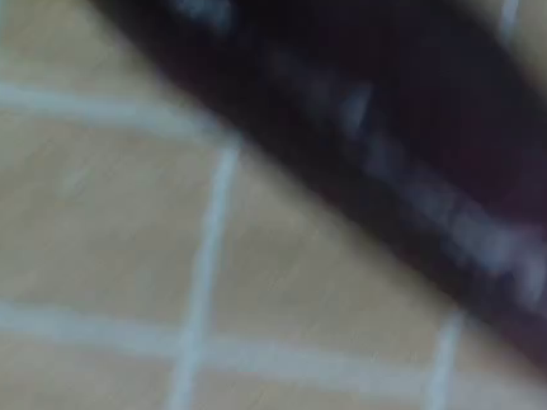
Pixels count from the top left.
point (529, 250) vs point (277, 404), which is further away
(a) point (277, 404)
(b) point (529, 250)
(a)
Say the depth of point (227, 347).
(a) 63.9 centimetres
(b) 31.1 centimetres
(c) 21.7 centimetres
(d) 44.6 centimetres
(c)
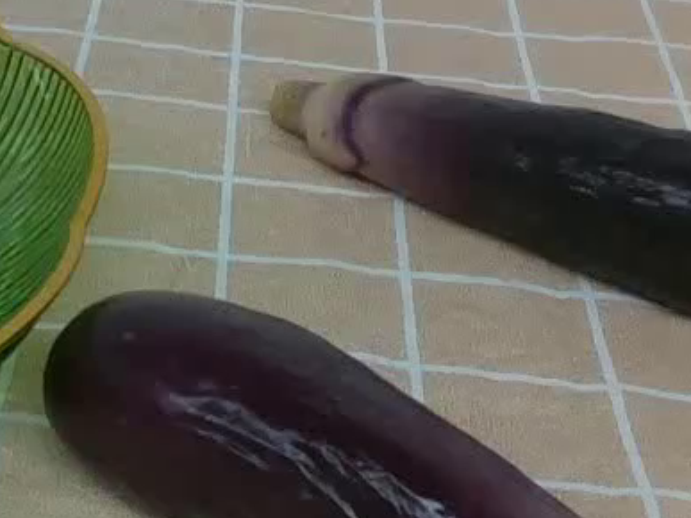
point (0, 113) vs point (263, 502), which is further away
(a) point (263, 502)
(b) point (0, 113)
(b)
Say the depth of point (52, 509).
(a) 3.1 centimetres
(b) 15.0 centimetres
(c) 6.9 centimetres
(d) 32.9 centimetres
(d)
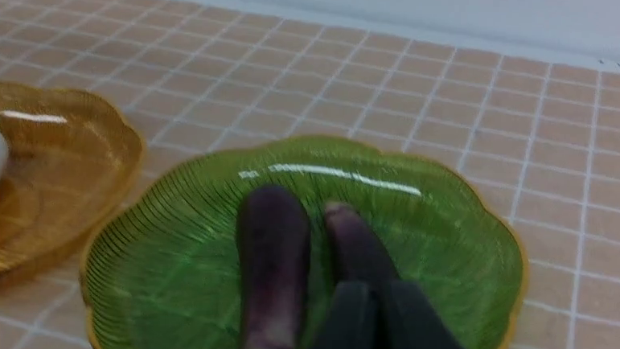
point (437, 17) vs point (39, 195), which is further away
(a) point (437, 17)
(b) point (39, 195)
(a)
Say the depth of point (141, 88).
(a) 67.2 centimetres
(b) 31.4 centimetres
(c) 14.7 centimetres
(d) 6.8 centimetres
(a)
